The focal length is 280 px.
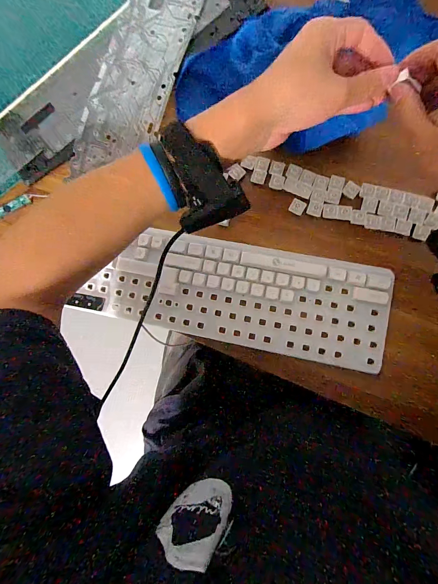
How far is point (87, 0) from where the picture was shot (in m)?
0.439

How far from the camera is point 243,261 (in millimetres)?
356

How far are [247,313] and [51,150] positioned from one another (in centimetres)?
36.3

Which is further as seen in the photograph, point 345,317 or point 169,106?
point 169,106

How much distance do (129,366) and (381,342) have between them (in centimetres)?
39.3

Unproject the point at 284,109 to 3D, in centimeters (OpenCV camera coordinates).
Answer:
(5.4, -15.1, 22.9)

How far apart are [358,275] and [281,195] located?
141 mm

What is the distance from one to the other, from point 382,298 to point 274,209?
0.570 feet

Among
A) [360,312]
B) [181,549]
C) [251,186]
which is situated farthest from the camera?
[251,186]

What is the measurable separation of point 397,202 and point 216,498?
38.6 cm

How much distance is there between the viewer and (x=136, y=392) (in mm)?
502

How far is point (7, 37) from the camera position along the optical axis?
0.421 metres

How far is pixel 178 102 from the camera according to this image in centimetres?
38.3

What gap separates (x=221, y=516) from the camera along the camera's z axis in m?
0.237

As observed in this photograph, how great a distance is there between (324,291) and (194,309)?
165mm

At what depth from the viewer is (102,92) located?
39.1 cm

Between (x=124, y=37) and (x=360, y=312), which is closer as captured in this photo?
(x=360, y=312)

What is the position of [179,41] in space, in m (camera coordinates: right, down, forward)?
(-0.055, -0.350, 0.386)

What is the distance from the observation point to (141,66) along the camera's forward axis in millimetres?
388

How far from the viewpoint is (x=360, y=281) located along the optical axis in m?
0.339

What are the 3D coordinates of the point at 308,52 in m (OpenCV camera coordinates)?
(0.072, -0.194, 0.225)

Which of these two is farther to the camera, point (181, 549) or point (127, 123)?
point (127, 123)

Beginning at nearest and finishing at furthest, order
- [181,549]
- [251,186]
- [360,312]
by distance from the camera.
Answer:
[181,549], [360,312], [251,186]
